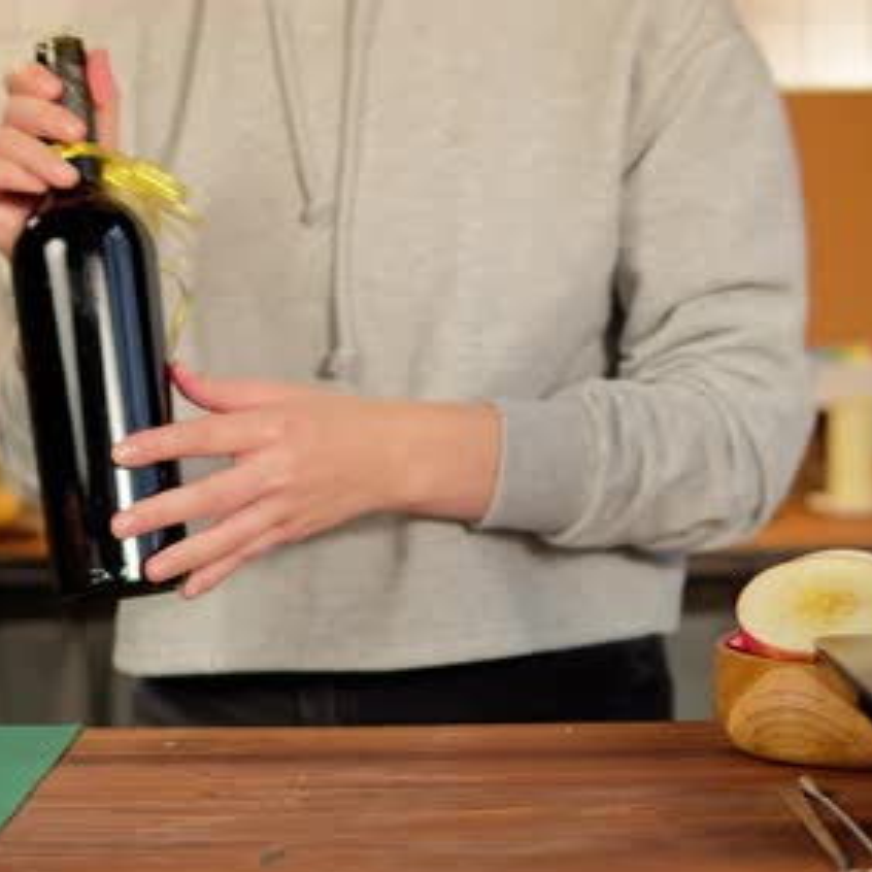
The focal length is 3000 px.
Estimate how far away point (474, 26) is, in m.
1.980
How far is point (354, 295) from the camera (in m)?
1.971
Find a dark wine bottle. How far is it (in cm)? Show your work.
Location: (94, 360)
Opposite edges: (69, 38), (106, 595)
Size in the image = √((106 - 69)² + (595 - 38)²) = 558 px
True size ≈ 28.6 cm
Distance = focal length · true size / size in the image = 3000 · 28.6 / 558 = 153.8 cm
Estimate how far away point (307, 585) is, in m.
1.958
